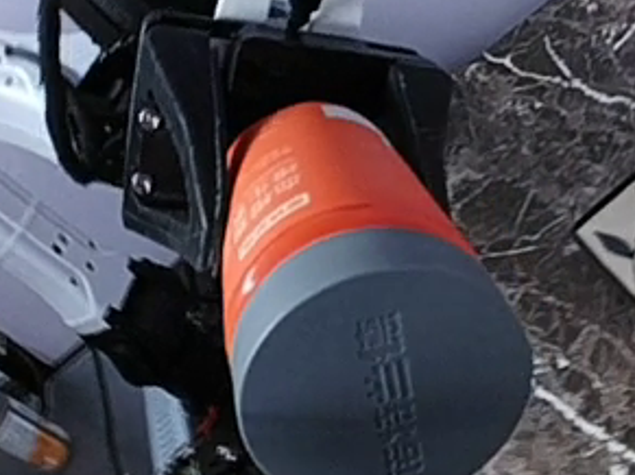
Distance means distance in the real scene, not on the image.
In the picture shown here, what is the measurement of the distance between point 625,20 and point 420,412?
631mm

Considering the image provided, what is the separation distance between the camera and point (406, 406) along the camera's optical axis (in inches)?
4.87

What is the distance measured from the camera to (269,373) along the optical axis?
0.387 feet

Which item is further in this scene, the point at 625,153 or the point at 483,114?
the point at 483,114

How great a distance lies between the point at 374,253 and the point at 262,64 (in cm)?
13.0

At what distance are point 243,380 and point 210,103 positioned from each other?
3.97 inches

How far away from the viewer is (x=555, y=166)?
592 millimetres

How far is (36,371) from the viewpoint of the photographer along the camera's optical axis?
2.827 feet

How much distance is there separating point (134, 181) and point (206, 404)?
0.459 m

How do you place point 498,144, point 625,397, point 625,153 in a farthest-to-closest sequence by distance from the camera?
point 498,144 → point 625,153 → point 625,397

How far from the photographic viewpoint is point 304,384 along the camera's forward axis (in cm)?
12.0

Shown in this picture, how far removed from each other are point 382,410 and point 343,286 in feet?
0.081

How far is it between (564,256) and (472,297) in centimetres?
44.4

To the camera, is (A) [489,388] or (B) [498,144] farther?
(B) [498,144]

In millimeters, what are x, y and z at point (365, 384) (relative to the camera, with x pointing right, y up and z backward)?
(8, -24, -121)

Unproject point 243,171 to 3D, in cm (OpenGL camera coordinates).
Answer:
(-1.8, 1.6, -18.1)

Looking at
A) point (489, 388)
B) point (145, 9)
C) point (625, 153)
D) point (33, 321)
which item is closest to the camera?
point (489, 388)

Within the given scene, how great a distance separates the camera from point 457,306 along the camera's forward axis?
0.385 feet

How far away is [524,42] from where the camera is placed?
0.718 m

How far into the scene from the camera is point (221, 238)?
0.174m

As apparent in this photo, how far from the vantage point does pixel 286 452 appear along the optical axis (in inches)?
4.89

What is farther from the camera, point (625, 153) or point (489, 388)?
point (625, 153)

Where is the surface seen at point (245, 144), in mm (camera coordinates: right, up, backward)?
(-19, 24, -198)
